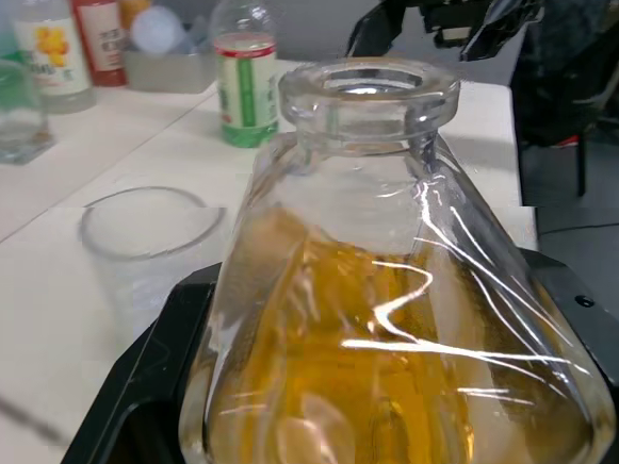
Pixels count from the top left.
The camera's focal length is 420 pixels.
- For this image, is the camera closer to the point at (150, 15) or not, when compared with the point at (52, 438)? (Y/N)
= N
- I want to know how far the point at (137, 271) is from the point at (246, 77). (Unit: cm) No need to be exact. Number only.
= 29
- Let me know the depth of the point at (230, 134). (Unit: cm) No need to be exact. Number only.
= 45
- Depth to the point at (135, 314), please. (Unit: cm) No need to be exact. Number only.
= 19
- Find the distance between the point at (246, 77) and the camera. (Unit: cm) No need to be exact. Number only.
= 41
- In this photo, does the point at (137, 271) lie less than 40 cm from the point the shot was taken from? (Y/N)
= Y
